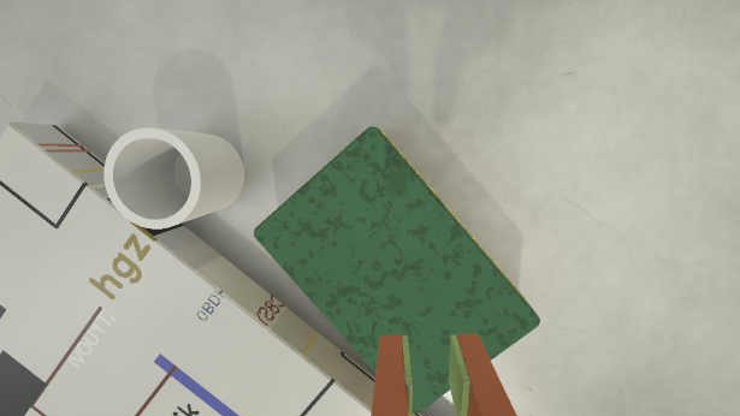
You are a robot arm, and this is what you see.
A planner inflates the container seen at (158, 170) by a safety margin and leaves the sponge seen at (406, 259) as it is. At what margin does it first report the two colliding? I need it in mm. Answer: 20
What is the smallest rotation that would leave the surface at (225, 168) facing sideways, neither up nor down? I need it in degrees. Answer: 1
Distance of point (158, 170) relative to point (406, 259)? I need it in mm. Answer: 109
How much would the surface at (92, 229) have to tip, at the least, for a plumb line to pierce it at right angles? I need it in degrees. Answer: 0
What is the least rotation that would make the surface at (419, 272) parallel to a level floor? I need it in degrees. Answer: 0
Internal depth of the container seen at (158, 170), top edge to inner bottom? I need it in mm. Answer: 31
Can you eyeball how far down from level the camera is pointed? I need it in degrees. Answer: 78
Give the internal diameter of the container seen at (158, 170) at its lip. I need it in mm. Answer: 29
